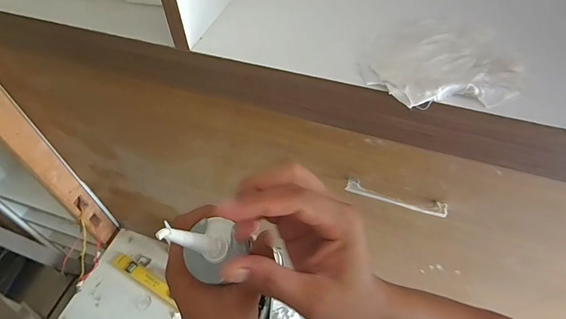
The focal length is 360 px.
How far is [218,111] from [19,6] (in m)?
0.347

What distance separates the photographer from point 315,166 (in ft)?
2.391

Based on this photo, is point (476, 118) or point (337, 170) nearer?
point (476, 118)

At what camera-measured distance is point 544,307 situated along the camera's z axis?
0.806m

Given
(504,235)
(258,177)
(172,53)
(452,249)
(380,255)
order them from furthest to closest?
(380,255)
(452,249)
(504,235)
(172,53)
(258,177)

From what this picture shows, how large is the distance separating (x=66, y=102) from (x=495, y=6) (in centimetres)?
90.6

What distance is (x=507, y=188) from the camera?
581mm

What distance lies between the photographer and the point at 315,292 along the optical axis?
23.0 cm

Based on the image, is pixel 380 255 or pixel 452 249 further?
pixel 380 255

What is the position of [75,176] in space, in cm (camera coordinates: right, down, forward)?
(-72.8, 5.9, 124.5)

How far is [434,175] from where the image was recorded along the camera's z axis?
0.632m

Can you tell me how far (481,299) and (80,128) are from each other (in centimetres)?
109.6

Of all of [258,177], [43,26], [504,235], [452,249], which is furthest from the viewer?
[452,249]

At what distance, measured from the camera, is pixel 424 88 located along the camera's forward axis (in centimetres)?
39.9

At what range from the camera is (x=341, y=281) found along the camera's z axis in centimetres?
23.6

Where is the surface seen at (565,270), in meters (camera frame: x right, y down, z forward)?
(0.567, 0.222, 0.712)

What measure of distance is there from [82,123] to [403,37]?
2.656 ft

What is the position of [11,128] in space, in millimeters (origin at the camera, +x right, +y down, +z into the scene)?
(-736, -85, 964)

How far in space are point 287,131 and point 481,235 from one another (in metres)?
0.447

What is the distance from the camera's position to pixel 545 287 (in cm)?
76.4

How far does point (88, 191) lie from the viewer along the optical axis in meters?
1.315

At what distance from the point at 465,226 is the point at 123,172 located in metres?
0.921
